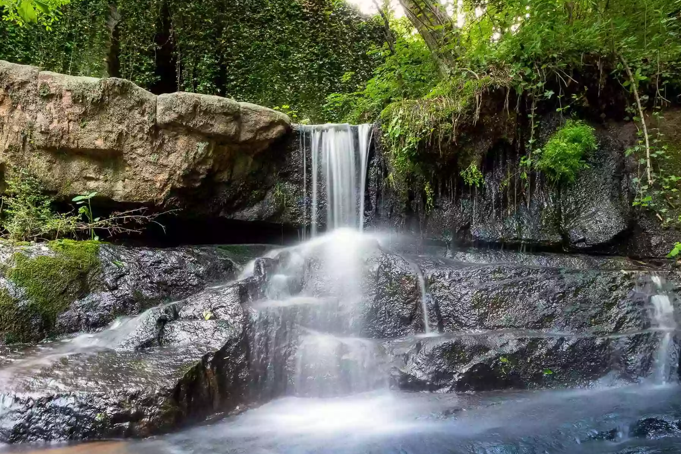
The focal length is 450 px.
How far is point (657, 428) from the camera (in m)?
3.010
